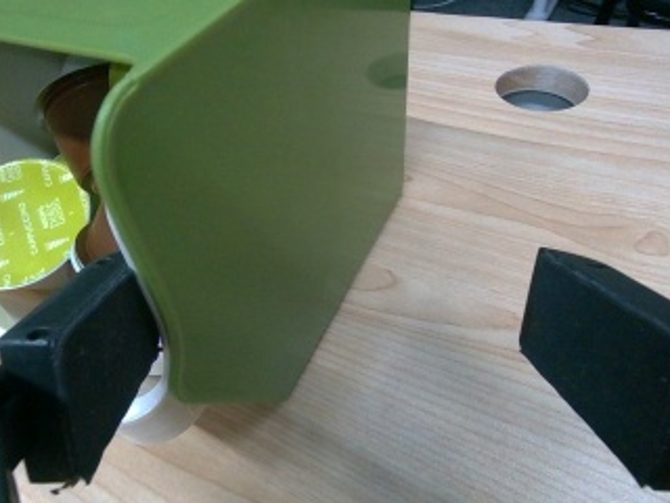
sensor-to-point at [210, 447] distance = 15.6 centimeters
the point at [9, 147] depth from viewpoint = 16.6 centimeters
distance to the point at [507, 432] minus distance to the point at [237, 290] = 4.5 centimeters
